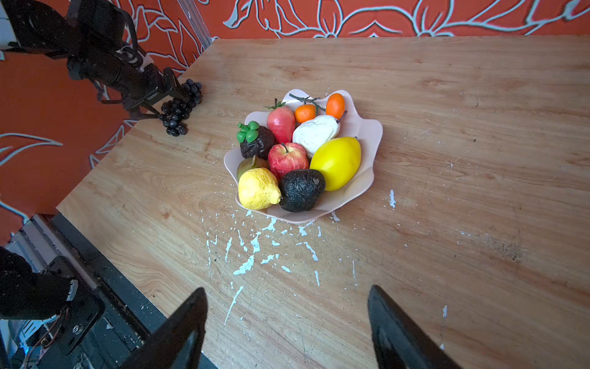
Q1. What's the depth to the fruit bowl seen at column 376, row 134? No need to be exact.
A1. The depth is 31 cm.

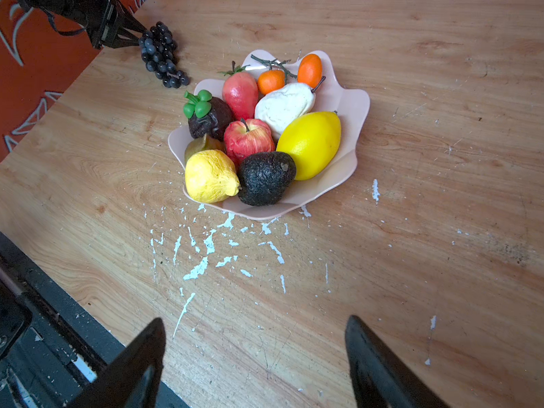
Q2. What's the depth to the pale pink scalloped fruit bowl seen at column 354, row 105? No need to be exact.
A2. The depth is 28 cm.

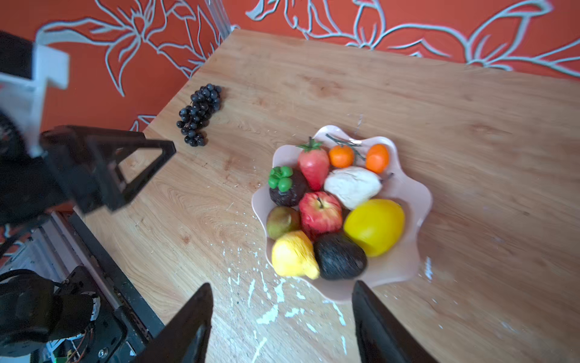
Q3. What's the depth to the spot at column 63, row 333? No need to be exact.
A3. The depth is 33 cm.

